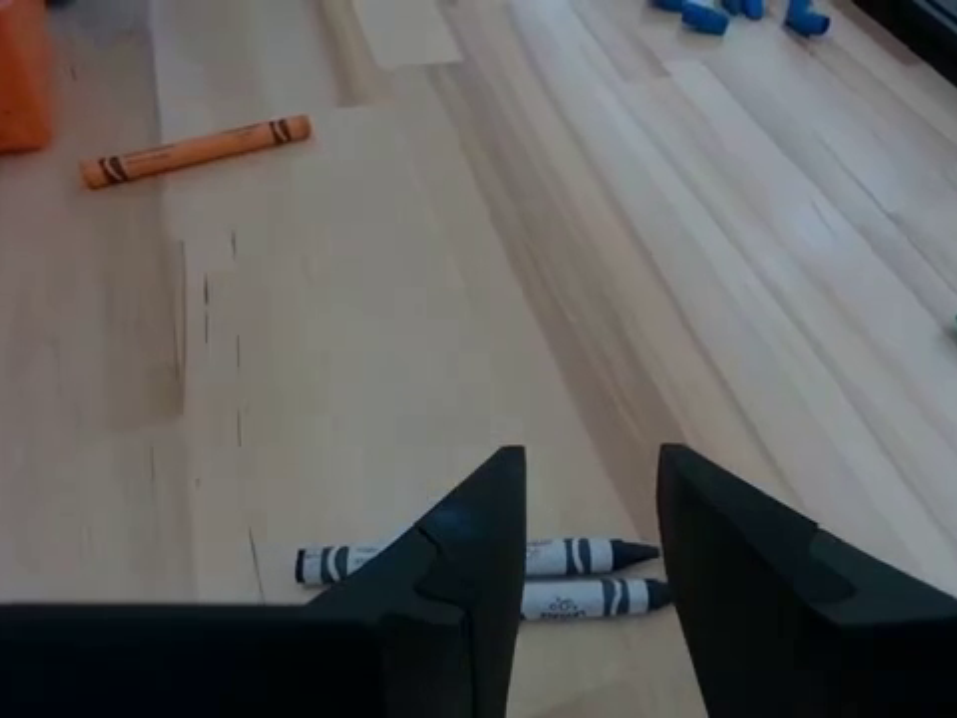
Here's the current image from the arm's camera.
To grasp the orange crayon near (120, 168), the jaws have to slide left.
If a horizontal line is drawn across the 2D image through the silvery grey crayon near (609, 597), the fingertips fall above it.
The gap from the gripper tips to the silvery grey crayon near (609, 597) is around 67 mm.
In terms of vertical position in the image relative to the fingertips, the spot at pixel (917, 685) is further down.
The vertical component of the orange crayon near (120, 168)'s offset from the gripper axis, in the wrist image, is 40 mm up.
